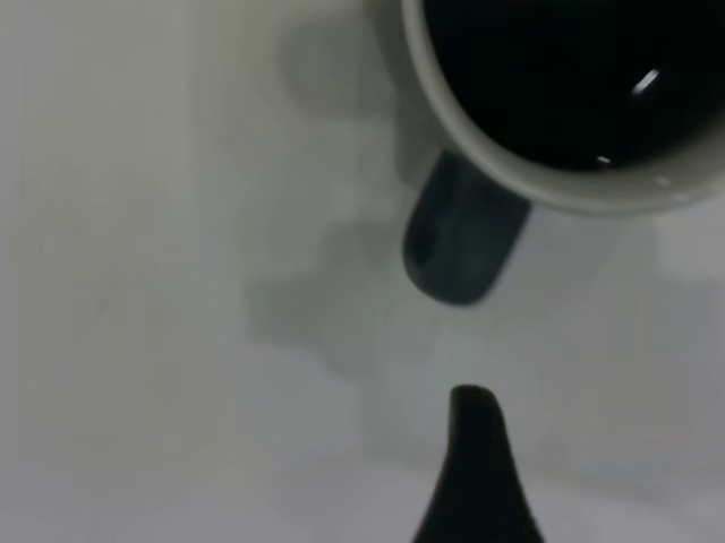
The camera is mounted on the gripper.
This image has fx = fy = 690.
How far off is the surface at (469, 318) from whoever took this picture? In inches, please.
9.9

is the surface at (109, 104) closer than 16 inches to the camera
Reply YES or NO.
YES.

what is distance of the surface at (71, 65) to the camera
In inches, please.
9.0

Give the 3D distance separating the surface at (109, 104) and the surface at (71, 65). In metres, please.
0.016

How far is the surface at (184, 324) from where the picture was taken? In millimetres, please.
258

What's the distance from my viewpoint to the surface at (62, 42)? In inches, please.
8.9

